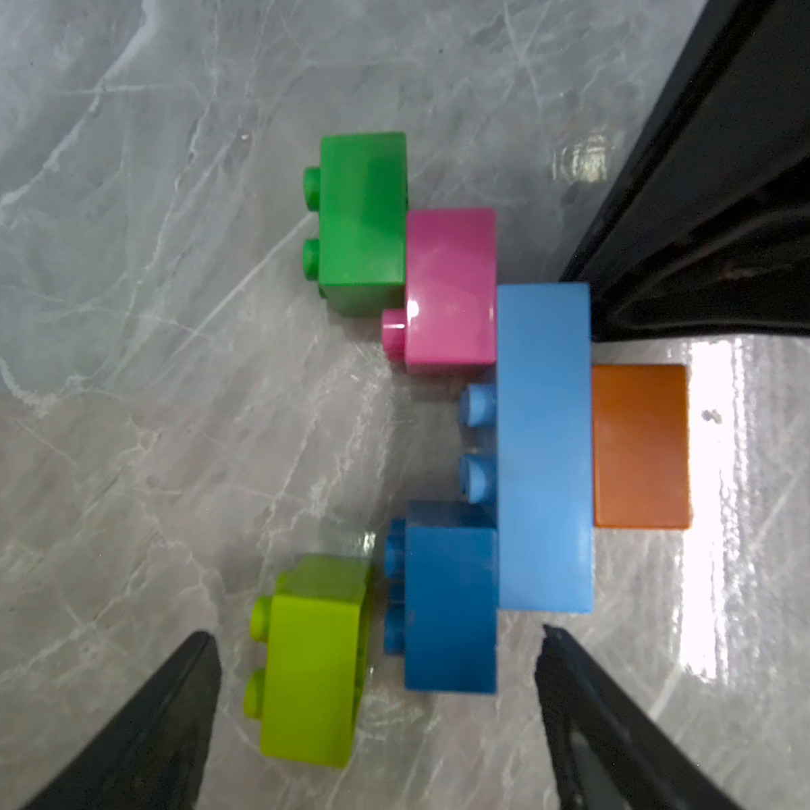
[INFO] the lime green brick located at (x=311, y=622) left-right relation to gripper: left
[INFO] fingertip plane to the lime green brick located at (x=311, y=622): 0.006 meters
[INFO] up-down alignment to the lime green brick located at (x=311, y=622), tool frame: up by 0.002 meters
